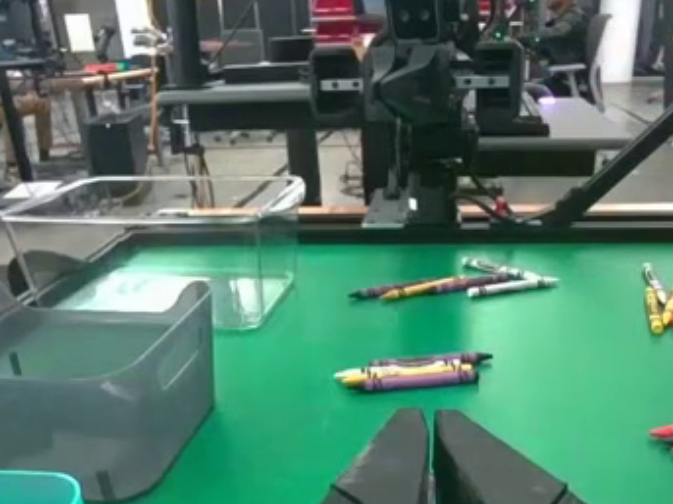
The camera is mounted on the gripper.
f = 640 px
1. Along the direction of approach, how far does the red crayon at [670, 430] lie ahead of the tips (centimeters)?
23.6 centimeters.
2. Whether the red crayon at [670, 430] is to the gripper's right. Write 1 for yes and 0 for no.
1
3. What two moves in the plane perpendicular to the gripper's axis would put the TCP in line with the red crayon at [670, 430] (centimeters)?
16.5 centimeters to the right, then 13.1 centimeters down.
